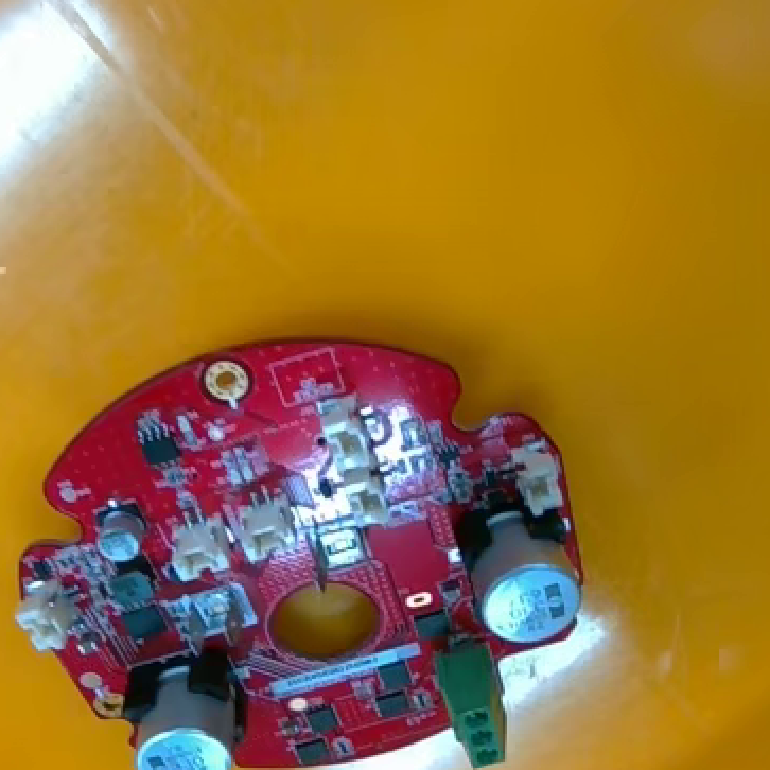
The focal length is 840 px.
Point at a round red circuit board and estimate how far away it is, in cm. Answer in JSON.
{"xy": [308, 582], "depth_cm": 13.9}
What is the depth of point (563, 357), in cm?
14.0
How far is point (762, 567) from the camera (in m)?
0.158
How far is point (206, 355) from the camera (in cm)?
12.6
